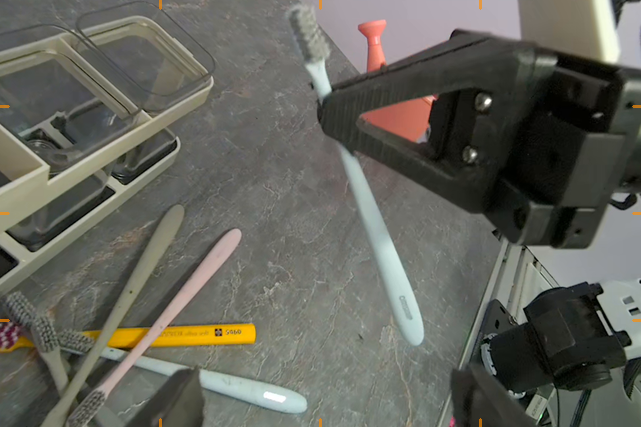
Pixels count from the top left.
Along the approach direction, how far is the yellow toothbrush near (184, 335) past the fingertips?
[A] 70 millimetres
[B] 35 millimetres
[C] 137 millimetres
C
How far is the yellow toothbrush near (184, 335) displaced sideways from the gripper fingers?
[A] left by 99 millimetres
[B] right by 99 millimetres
A
